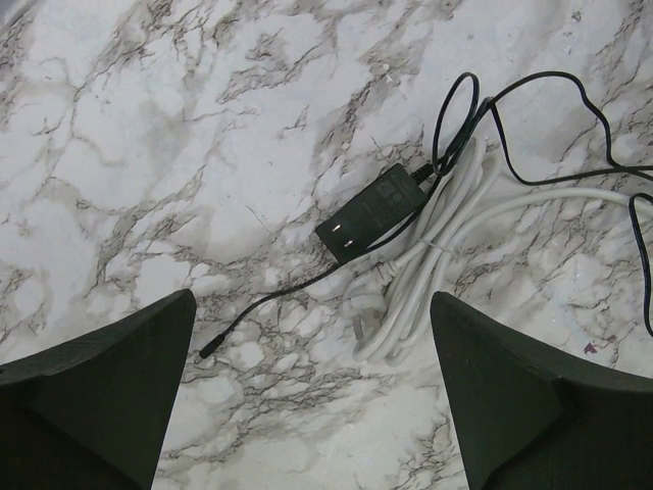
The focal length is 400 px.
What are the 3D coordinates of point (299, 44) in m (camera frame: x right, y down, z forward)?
(-0.024, -0.160, 0.310)

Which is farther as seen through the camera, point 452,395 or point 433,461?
point 433,461

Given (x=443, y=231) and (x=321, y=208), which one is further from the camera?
(x=321, y=208)

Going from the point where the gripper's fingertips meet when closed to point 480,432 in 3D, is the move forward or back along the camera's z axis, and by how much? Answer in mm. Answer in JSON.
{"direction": "back", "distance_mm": 48}

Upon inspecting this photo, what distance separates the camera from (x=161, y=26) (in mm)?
322

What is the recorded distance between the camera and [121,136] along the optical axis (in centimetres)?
33.3

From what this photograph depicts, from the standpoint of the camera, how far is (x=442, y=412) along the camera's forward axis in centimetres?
31.9

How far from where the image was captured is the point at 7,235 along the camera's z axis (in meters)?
0.353

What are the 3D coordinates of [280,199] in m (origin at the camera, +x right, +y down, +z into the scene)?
(-0.040, -0.040, 0.321)

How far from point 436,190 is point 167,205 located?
0.713ft

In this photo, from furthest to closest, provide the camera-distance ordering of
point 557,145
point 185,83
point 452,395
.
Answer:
point 185,83 > point 557,145 > point 452,395

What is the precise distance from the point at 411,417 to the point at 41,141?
391mm

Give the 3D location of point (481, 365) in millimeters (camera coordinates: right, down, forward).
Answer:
(38, 29, 101)

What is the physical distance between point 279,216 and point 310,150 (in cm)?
5.8

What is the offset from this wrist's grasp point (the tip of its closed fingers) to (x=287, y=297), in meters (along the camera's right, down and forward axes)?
(-0.028, 0.020, 0.178)

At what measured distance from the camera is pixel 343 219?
0.890 ft

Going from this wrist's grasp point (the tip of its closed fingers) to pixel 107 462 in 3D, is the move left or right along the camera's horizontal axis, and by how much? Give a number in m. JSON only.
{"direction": "left", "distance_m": 0.045}

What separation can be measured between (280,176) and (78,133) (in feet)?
0.592

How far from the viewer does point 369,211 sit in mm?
270

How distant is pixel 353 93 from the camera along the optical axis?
1.012ft

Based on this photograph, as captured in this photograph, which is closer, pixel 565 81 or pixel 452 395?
pixel 452 395

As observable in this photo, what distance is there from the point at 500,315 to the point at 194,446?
0.281 m

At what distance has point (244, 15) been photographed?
31.4 cm

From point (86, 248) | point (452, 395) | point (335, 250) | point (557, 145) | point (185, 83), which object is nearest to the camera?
point (452, 395)

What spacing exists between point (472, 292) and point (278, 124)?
7.95 inches

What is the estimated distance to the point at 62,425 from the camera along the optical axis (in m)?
0.076

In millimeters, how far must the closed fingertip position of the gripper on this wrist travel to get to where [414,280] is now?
145
